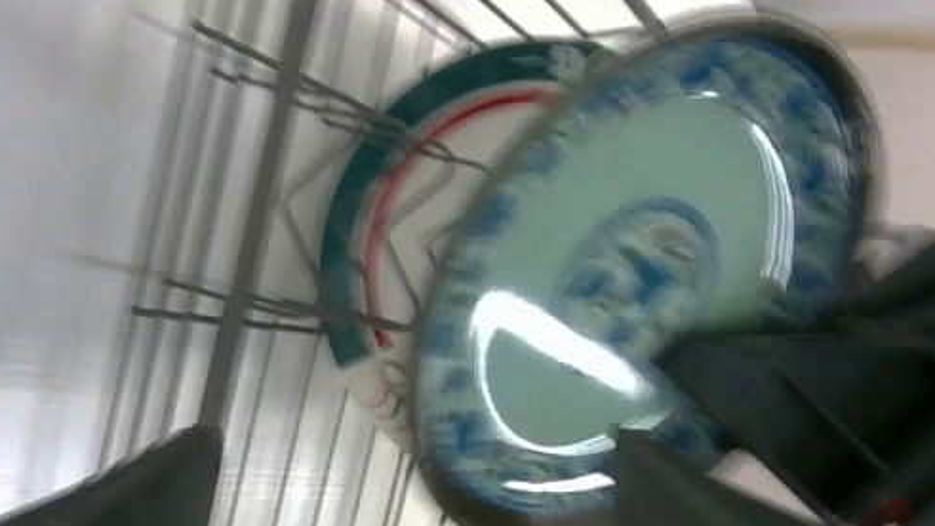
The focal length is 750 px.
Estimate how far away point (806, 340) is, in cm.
22.1
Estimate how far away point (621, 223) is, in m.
0.19
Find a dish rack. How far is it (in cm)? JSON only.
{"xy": [315, 12], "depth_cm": 33.9}
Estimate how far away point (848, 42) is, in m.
0.97
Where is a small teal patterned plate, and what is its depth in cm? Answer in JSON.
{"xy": [688, 195], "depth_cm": 19.3}
